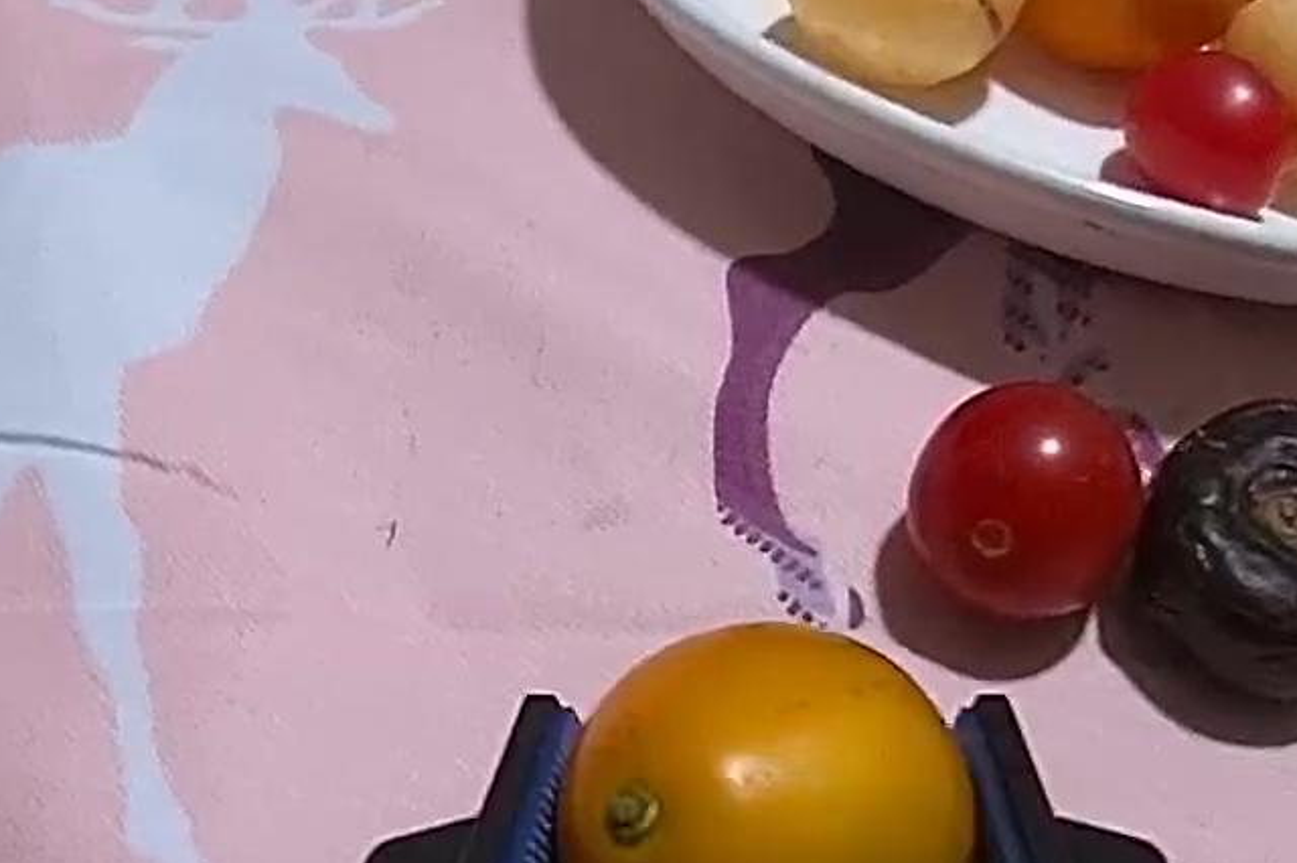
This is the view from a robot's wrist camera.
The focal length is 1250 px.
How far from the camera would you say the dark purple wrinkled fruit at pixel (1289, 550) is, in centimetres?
14.6
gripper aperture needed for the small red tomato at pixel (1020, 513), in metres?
0.028
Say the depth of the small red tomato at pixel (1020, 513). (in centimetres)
14.4
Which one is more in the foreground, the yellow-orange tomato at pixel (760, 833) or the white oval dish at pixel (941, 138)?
yellow-orange tomato
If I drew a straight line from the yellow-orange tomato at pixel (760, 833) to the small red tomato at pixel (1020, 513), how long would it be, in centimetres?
6.3
